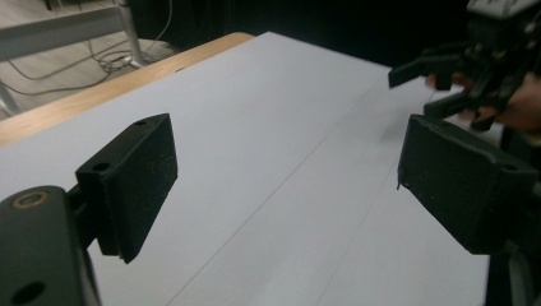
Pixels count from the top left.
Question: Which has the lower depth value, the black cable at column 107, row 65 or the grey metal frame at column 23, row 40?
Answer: the grey metal frame

